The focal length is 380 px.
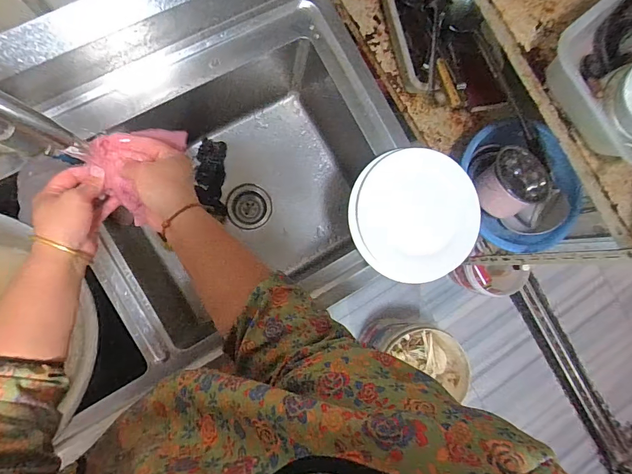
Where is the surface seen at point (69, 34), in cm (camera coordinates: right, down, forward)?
(-37.0, -30.4, 56.6)

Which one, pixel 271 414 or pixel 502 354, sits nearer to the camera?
pixel 271 414

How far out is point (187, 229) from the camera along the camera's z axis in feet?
1.373

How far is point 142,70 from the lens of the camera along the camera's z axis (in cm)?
68.2

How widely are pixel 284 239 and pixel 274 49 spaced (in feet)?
1.387

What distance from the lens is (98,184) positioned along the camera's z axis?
0.476 metres

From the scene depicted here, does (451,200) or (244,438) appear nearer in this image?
(244,438)

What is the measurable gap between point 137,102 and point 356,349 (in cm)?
59.9

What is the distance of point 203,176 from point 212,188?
0.033 m

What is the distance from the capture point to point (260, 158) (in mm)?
948

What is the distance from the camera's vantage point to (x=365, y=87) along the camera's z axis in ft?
2.433

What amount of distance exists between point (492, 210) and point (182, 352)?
769 millimetres

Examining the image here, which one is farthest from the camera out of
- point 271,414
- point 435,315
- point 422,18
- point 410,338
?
point 435,315

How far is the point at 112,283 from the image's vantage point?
2.125 ft

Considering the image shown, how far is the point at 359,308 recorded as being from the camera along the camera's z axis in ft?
4.766

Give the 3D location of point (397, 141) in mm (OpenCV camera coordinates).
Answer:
(156, -184, 726)

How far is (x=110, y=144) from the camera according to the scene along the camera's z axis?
0.459 m

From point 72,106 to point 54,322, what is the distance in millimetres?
429

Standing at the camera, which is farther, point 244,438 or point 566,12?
point 566,12

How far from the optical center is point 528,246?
910 mm

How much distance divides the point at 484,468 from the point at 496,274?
1.357m

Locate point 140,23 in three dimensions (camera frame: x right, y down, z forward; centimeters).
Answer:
(-28.1, -34.2, 60.4)

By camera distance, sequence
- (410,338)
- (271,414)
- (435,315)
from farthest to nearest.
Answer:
(435,315), (410,338), (271,414)
